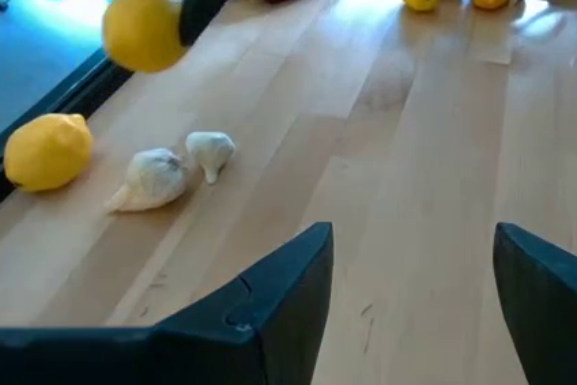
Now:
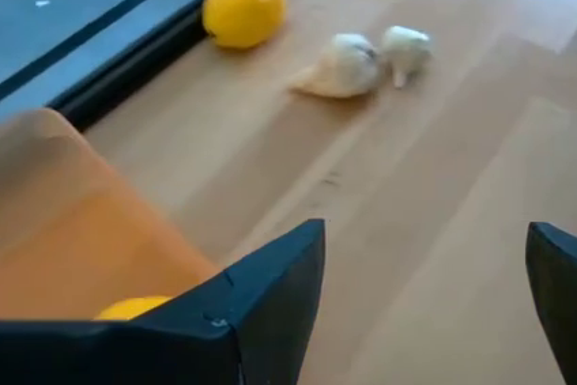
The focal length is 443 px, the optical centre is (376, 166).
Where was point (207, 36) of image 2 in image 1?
[14, 187]
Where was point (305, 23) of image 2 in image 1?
[118, 149]
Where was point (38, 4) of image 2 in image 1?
out of view
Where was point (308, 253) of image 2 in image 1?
on the gripper
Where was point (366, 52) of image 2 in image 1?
[168, 161]
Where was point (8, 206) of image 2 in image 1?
out of view
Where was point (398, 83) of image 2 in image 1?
[210, 180]
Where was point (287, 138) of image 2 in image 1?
[111, 257]
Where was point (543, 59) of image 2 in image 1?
[334, 126]
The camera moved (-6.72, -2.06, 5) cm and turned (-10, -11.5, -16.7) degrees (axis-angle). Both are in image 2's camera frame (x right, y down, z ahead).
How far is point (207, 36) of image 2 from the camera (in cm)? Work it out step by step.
Match in image 1: (14, 187)
Lens distortion: small
Corrected for the turn = (14, 187) rotated by (10, 11.5, 16.7) degrees = (154, 30)
Parallax in x = 154 - 207 = -53 px
Pixels from centre = 154 - 376 = -222 px
Depth = (focal length * move right - pixels from centre * move ahead) / parallax = (443 * (-6.72) - (-222) * 5) / (-53) = (-2976.96 - (-1110)) / (-53) = -1866.96 / (-53) = 35.2 cm
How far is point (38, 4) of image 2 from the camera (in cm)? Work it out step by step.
Match in image 1: out of view, so can't triangulate
Estimated depth ~ 165.8 cm
